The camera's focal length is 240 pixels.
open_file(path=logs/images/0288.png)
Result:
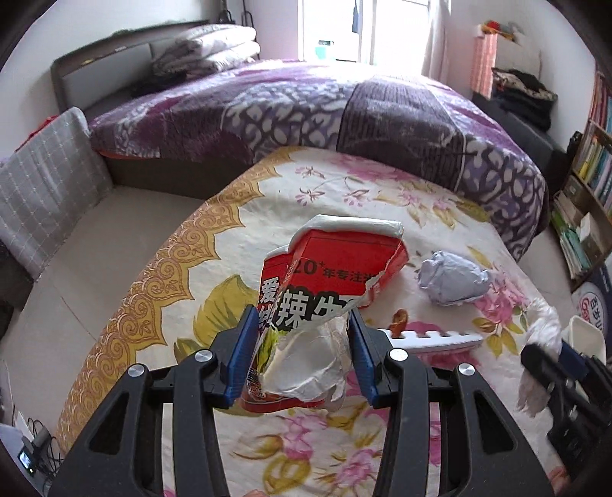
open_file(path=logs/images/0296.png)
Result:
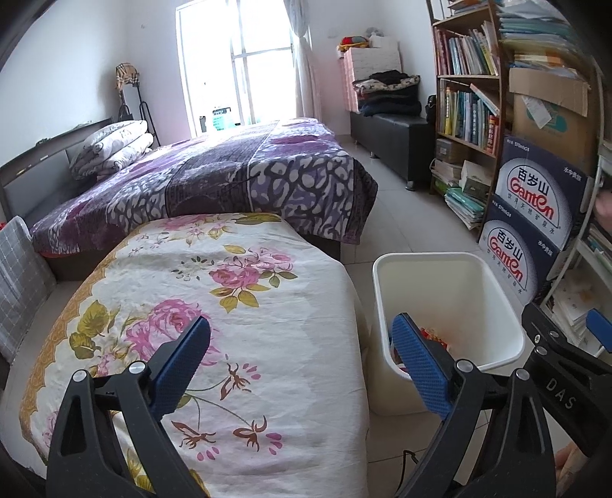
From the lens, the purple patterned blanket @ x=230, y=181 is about 23.1 in away.
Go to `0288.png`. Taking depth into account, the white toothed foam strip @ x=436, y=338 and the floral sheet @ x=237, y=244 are 9.9 in apart.
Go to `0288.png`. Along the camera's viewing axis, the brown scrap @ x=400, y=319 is 8.3 in out.
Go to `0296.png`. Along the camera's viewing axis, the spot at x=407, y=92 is 54.5 in out.
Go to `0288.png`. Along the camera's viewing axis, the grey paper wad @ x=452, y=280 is 8.3 in out.
